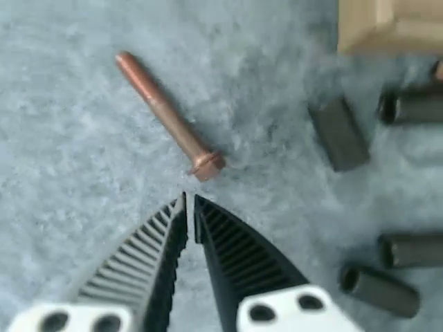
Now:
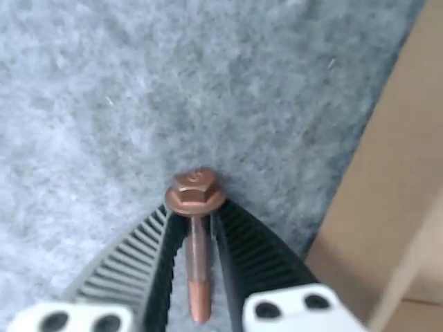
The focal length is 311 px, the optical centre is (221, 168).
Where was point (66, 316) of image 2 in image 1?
on the gripper
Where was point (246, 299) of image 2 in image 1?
on the gripper
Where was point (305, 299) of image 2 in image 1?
on the gripper
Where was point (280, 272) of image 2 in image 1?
on the gripper
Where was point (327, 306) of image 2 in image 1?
on the gripper
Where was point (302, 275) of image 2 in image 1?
on the gripper
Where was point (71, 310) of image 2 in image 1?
on the gripper
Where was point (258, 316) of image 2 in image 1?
on the gripper
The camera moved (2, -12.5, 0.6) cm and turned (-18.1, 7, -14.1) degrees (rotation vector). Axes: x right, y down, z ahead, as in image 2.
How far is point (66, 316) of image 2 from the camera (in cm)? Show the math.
In image 1: it moves with the camera, so can't triangulate
Depth ~ 6.9 cm
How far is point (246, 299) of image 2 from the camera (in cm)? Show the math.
In image 1: it moves with the camera, so can't triangulate
Depth ~ 7.8 cm
